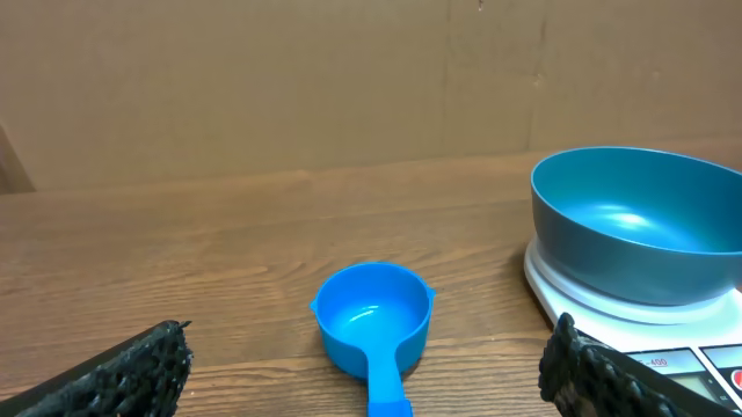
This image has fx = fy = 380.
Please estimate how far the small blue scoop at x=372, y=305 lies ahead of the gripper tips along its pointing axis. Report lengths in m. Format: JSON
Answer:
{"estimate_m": 0.184}
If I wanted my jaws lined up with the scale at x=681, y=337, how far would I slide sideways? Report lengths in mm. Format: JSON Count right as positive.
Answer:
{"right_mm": 220}
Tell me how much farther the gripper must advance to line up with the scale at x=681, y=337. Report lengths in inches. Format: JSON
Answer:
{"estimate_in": 5.0}
